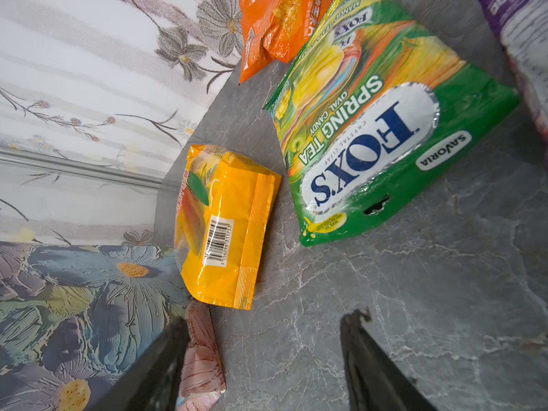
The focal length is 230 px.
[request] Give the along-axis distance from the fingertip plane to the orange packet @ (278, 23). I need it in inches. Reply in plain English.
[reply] Counting only the direction the gripper points, the orange packet @ (278, 23) is ahead of the jaw tips by 9.0 inches.
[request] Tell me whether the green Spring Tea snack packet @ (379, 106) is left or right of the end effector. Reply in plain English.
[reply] To grasp the green Spring Tea snack packet @ (379, 106), the jaws have to slide right.
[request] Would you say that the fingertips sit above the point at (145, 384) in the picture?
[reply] Yes.
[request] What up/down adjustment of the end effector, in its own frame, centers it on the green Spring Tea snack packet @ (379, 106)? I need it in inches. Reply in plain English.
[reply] The up/down offset of the green Spring Tea snack packet @ (379, 106) from the tool axis, in gripper coordinates, is 2.9 inches up.
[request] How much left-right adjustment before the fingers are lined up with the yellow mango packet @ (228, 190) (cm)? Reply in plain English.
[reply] With respect to the gripper tips, the lateral displacement of the yellow mango packet @ (228, 190) is 2.8 centimetres left.
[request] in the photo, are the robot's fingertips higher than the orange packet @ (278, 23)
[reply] No.
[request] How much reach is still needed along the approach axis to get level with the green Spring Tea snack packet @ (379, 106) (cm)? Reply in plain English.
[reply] Only counting the approach direction, the green Spring Tea snack packet @ (379, 106) is forward of the fingertip plane by 7.7 centimetres.
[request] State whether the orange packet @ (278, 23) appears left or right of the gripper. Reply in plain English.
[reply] Relative to my fingers, the orange packet @ (278, 23) is on my right.
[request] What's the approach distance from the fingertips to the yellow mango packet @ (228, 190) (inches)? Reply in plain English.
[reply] The approach-axis offset between the TCP and the yellow mango packet @ (228, 190) is 5.0 inches.
